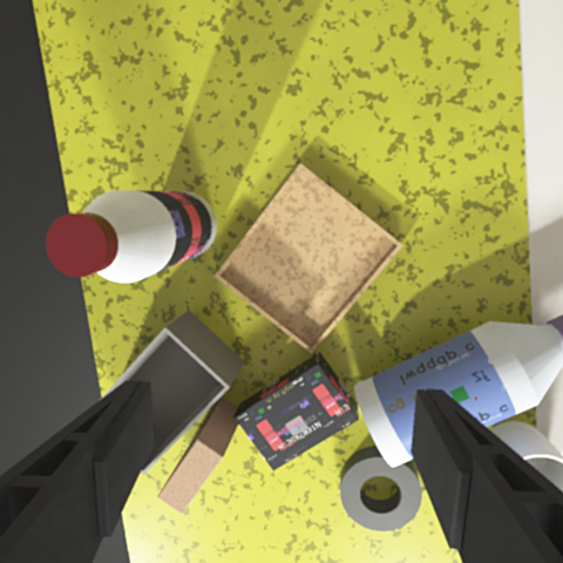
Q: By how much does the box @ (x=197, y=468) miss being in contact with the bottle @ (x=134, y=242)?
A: 0.117 meters
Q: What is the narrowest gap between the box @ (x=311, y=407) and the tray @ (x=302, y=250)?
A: 0.005 meters
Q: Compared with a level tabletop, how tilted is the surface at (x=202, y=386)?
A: 0°
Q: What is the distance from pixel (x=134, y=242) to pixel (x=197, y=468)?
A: 0.174 meters
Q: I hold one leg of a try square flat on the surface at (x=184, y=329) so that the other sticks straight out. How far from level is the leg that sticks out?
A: 0°
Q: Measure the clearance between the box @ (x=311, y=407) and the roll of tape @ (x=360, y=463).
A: 0.032 meters
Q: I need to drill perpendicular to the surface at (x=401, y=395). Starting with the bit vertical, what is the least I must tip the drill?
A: 42°
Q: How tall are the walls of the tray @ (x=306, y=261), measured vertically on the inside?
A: 0.010 meters
